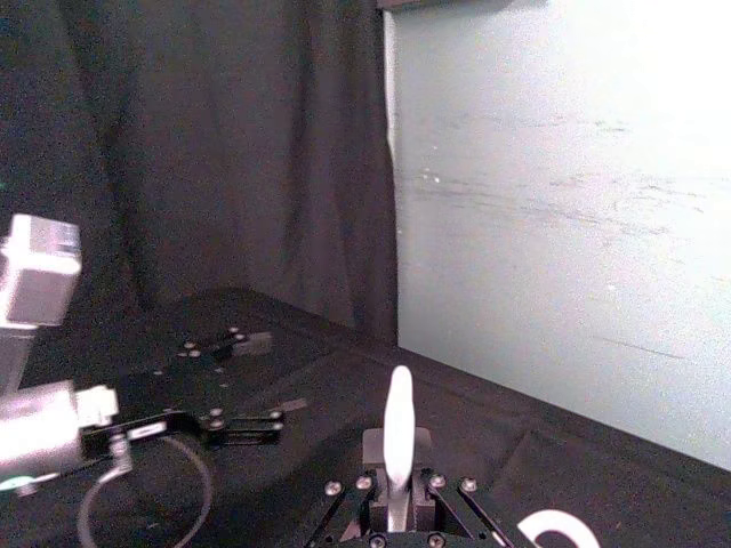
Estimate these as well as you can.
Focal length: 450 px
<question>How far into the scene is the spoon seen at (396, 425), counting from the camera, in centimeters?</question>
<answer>14.4cm</answer>
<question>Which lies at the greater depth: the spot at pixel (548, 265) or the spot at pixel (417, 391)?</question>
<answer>the spot at pixel (548, 265)</answer>
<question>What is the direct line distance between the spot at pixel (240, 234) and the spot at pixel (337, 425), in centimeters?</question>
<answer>47.4cm</answer>
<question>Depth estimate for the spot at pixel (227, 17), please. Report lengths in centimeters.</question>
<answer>68.9cm</answer>
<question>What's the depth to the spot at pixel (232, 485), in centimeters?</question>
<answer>40.1cm</answer>
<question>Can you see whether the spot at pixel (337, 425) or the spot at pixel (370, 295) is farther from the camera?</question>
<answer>the spot at pixel (370, 295)</answer>
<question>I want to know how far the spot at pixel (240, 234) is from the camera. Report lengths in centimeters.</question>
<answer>83.4cm</answer>
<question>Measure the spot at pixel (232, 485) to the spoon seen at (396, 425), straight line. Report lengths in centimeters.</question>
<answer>32.0cm</answer>
